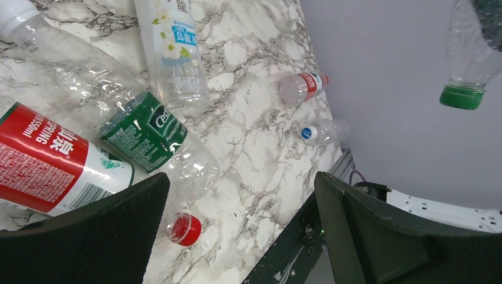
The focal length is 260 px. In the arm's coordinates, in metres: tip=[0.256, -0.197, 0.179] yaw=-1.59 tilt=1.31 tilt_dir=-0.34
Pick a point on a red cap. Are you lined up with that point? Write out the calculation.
Red cap: pixel (185, 229)
Spot straight below the gripper: (111, 194)
Offset right in the picture ≈ 0.061 m
Offset up in the picture ≈ -0.033 m
Picture right, in the arm's axes = (cos(yaw), sin(yaw)) = (cos(-1.59), sin(-1.59)) = (-0.019, -1.000)
Picture up, in the arm's axes = (-sin(yaw), cos(yaw)) = (1.000, -0.019)
Move = offset right * picture right + offset up * picture up = 0.061 * (-0.019, -1.000) + (-0.033) * (1.000, -0.019) = (-0.034, -0.060) m
Goal = tip + move = (0.256, -0.197) + (-0.034, -0.060) = (0.222, -0.257) m
Distance to move = sqrt((-0.034)^2 + (-0.060)^2) = 0.069 m
Lined up (within 0.02 m)? 0.069 >= 0.02, so no
